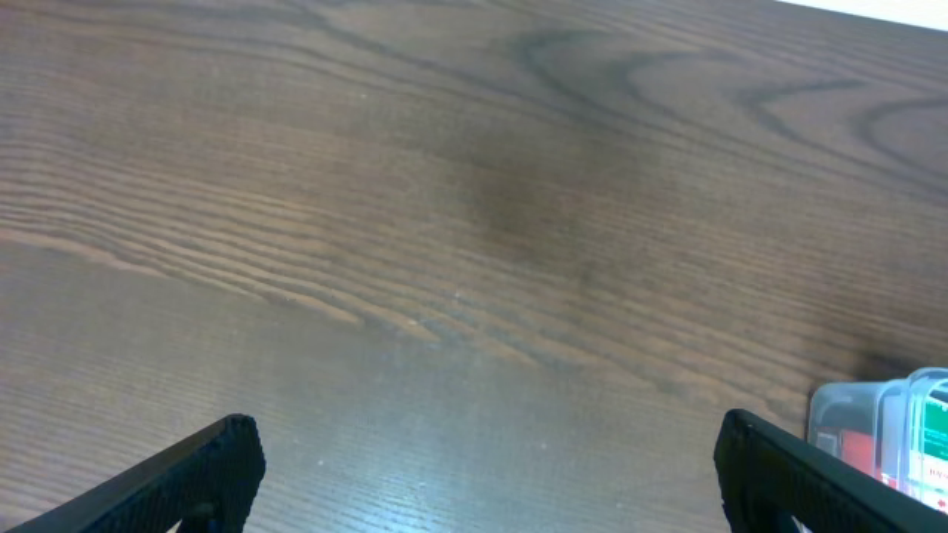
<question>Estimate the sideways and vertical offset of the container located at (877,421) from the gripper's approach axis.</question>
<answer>9.8 inches right, 5.7 inches down.</answer>
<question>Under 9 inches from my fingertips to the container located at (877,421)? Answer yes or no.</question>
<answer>No.</answer>
